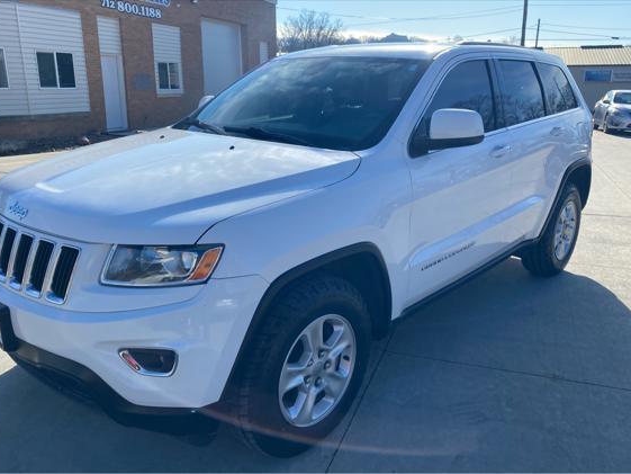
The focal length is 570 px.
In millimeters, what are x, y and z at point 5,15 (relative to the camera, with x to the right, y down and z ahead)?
(-8909, -6358, 16166)

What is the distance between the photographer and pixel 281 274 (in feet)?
7.53

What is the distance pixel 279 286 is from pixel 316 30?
71.1m

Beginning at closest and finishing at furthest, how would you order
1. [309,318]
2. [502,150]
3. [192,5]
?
1. [309,318]
2. [502,150]
3. [192,5]

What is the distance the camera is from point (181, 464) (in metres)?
2.67

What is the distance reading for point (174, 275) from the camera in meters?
2.11

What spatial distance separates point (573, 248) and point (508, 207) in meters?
1.75

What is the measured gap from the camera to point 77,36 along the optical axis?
18479mm

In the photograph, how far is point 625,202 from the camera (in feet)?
28.5

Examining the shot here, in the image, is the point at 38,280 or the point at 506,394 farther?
the point at 506,394

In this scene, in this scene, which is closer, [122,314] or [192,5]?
[122,314]

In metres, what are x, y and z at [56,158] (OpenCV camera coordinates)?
(-1.46, -0.44, 3.18)

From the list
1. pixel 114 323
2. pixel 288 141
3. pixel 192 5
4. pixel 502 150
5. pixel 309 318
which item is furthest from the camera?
pixel 192 5

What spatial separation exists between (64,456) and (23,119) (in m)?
16.7

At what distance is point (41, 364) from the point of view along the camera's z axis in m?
2.26

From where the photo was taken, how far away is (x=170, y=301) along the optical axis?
6.77 feet

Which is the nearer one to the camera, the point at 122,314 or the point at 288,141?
the point at 122,314

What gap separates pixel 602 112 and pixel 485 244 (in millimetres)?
22106

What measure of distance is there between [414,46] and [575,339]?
2286 millimetres

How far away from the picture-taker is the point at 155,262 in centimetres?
212

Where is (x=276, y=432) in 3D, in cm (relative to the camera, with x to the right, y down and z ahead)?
(-17, 86, 249)

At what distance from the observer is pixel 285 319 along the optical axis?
234cm

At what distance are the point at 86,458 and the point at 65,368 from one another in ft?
2.49
